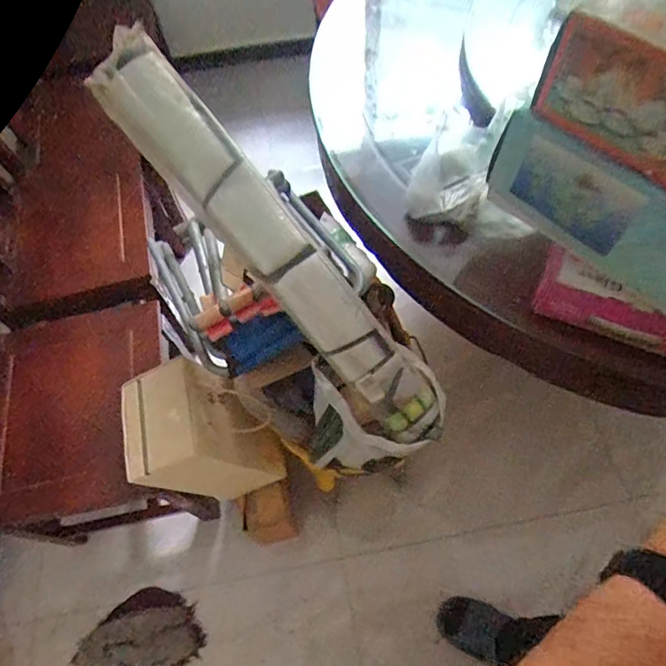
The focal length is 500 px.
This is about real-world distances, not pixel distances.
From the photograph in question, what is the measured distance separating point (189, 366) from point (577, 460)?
117.8 centimetres

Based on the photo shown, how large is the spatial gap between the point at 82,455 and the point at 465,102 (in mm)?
1441

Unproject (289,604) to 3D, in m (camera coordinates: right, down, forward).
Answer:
(-0.121, 0.759, 1.411)

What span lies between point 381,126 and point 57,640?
238.6 centimetres

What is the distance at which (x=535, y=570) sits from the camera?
1520 millimetres

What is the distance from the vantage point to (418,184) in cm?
89.3

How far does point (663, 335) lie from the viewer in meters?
0.756

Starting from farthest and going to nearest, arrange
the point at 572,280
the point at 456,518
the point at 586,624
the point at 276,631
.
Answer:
the point at 456,518
the point at 276,631
the point at 572,280
the point at 586,624

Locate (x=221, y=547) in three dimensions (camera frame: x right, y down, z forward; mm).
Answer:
(-323, 623, 1465)

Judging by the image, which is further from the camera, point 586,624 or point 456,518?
point 456,518

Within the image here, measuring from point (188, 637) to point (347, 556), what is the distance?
1.562 ft

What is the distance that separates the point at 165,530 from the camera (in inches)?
58.93

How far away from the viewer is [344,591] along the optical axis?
1.458m

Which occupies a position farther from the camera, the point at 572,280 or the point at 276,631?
the point at 276,631

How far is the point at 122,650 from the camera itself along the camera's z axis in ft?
4.276

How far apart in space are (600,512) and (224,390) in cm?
123.6

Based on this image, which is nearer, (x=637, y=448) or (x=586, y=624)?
(x=586, y=624)

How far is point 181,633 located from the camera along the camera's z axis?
135.2 cm

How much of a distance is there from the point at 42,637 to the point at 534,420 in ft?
4.932

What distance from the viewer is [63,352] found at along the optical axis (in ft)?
4.190

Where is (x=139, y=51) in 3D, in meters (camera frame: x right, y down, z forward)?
(-0.282, -0.411, 0.737)

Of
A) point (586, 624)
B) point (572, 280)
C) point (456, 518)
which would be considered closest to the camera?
point (586, 624)

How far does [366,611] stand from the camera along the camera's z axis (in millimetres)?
1460
